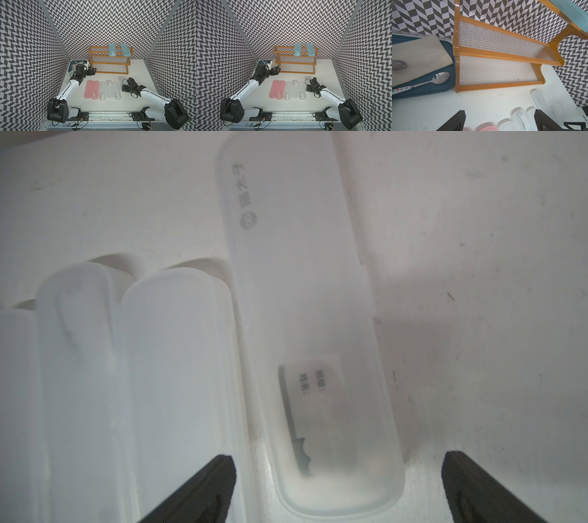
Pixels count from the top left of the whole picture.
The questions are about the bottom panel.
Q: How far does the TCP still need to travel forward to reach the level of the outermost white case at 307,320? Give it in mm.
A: 59 millimetres
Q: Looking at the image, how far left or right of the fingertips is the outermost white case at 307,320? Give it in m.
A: left: 0.011 metres
